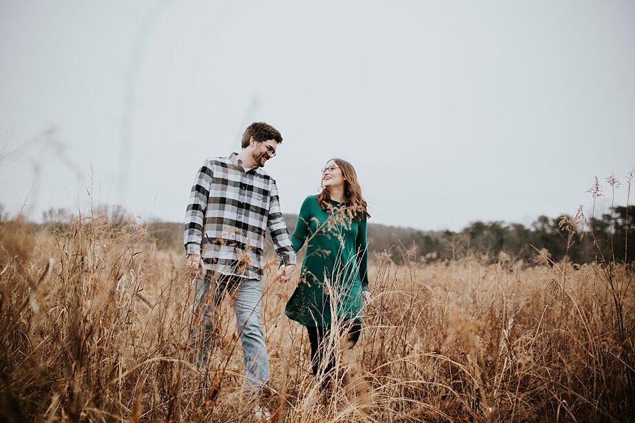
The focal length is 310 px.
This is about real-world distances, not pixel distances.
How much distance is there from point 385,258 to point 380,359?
2.28 feet

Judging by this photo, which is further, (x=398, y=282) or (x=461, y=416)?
(x=398, y=282)

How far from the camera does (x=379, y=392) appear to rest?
197cm

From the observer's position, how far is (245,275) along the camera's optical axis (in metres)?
2.18

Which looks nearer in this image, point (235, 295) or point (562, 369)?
point (235, 295)

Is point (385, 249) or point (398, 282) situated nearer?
point (385, 249)

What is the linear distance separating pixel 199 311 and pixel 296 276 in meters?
3.33

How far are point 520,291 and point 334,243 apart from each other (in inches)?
91.0

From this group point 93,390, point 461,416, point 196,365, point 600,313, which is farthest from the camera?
point 600,313

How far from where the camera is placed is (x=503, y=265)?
5.12m

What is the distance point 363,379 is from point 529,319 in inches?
108

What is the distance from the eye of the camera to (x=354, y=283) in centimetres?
240

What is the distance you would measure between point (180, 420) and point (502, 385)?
193 centimetres

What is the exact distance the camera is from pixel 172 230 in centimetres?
644

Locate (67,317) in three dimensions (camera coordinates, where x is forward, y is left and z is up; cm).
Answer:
(147, 119, -51)

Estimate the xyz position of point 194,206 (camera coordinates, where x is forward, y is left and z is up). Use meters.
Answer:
(2.19, 0.88, 0.03)

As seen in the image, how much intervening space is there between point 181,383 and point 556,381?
7.23 feet

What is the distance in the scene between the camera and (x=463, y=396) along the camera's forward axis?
2.03m

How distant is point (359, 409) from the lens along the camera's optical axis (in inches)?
63.6

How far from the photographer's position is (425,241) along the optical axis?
18594mm

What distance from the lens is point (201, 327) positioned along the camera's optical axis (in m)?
1.53

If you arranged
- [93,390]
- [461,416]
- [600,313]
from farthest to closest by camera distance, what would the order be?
[600,313], [461,416], [93,390]

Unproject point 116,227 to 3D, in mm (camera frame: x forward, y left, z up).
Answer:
(2113, 1378, -107)
